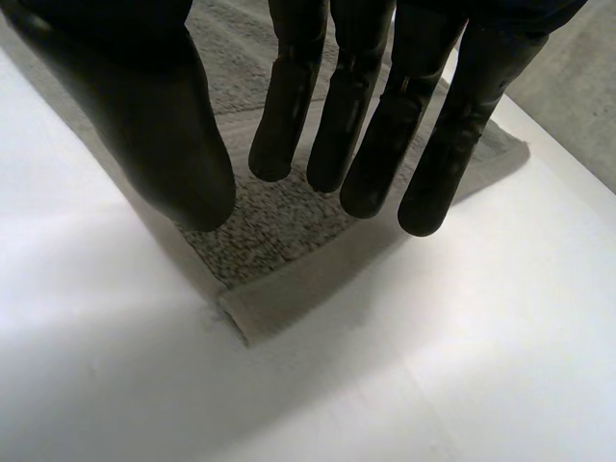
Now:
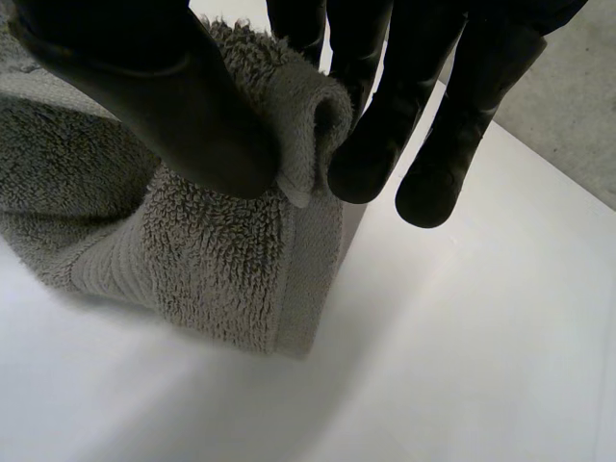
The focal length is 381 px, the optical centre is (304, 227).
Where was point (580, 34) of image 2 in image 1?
out of view
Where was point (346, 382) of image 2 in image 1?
out of view
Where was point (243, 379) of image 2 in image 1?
out of view
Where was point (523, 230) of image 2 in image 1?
out of view
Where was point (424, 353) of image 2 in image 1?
out of view
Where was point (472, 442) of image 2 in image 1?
out of view
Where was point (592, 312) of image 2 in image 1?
out of view
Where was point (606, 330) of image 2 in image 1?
out of view
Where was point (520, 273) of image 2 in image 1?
out of view
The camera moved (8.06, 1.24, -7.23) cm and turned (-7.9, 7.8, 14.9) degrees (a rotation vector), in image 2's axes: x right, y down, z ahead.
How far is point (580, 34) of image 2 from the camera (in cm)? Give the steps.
In image 1: out of view, so can't triangulate
Depth ≈ 49.9 cm
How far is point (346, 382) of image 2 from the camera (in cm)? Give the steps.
In image 1: out of view, so can't triangulate
Depth ≈ 21.9 cm
